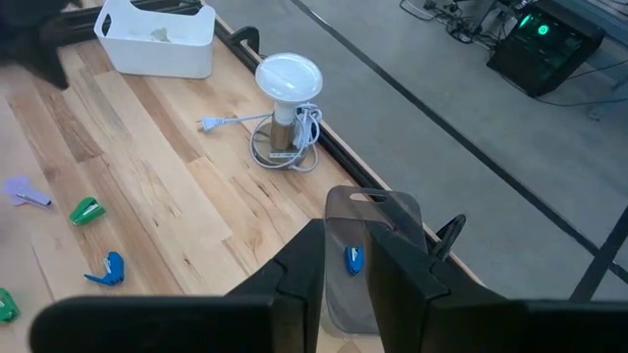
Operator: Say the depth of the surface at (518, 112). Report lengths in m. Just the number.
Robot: 2.3
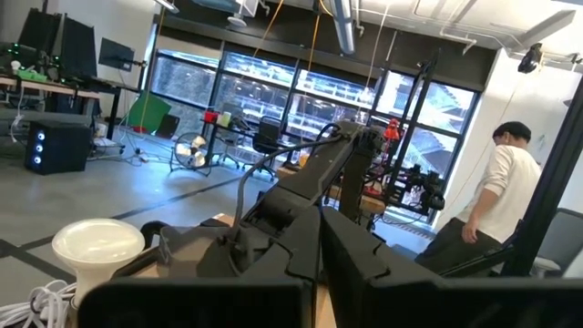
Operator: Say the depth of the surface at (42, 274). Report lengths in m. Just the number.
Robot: 1.6
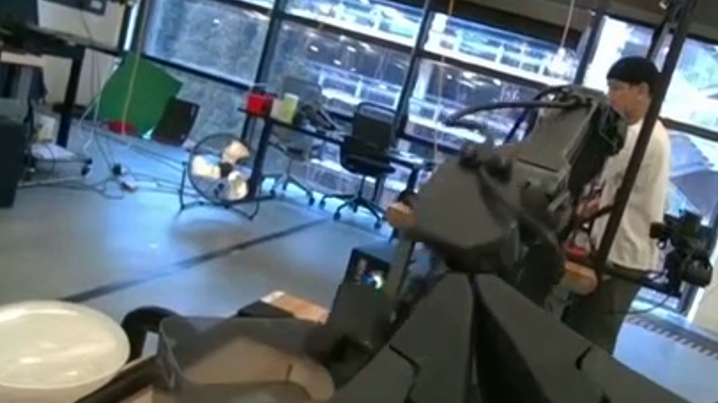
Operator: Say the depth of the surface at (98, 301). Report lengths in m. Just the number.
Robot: 2.6
